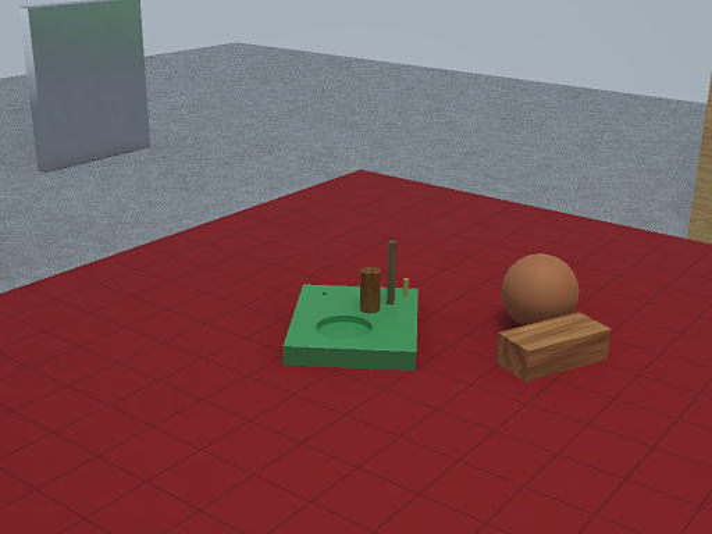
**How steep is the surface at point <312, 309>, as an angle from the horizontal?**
0°.

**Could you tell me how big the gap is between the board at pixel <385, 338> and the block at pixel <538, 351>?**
6.5 centimetres.

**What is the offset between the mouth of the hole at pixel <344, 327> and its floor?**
0.6 centimetres.

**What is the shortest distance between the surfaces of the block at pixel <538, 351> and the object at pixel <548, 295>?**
0.6 centimetres.

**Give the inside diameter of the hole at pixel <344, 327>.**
4.8 centimetres.

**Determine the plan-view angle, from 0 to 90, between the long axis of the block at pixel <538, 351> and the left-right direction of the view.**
29°.

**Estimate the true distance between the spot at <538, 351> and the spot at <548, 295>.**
7.2 centimetres.

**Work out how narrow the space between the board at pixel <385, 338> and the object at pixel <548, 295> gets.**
7.4 centimetres.

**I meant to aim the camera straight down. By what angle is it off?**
69°.

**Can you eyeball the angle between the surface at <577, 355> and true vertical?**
0°.

